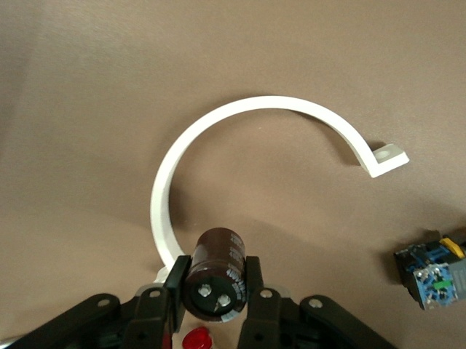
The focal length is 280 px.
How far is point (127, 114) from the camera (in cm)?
19.2
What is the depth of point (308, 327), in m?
0.10
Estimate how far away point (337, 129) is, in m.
0.17
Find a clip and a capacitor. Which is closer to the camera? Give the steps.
Clip: pixel (167, 189), depth ≈ 19.2 cm
Capacitor: pixel (216, 273), depth ≈ 12.4 cm
Comparison: 12.4 < 19.2
Closer: capacitor
